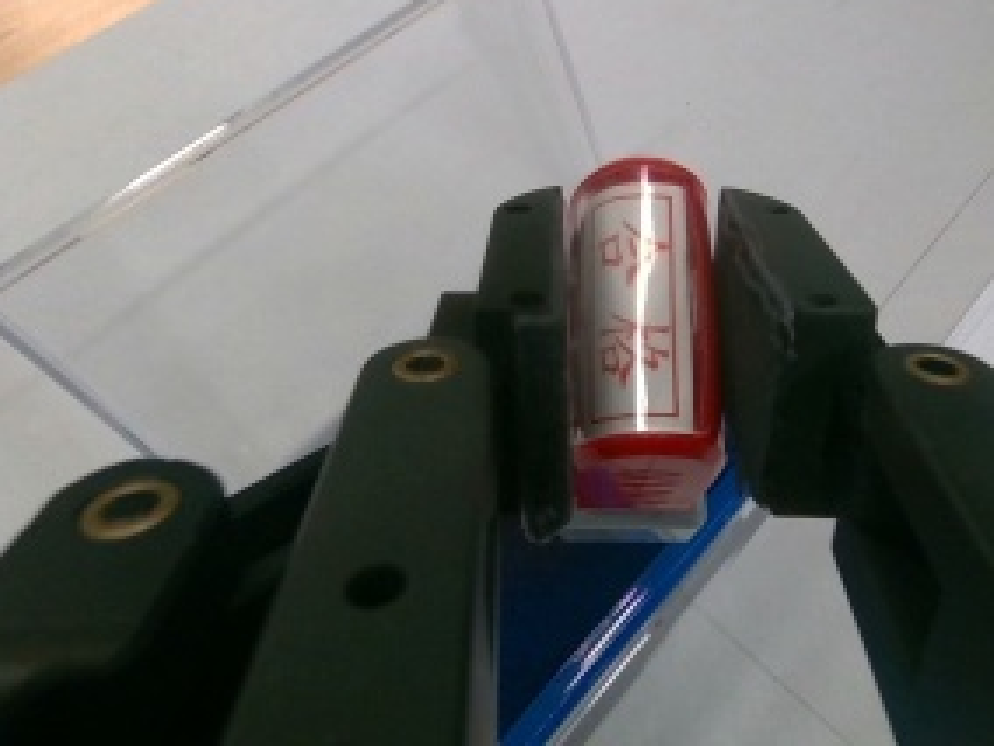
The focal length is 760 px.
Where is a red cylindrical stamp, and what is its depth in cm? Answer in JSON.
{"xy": [645, 390], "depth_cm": 10.0}
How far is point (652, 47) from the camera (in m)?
0.290
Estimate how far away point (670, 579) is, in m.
0.177
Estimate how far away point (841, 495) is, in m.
0.087
